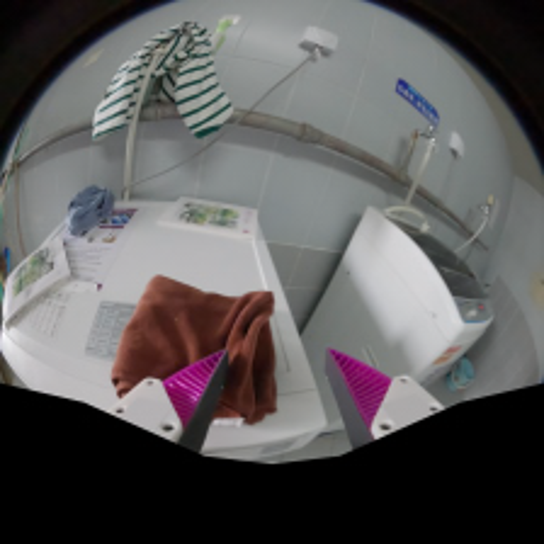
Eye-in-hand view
sensor-to-point (139, 358) distance	15.7 cm.
point (156, 346) ↔ point (159, 244) distance	26.2 cm.
depth to point (355, 159)	52.5 cm.
point (355, 159) → point (341, 236) length	32.1 cm.
depth reading for point (341, 236)	77.8 cm.
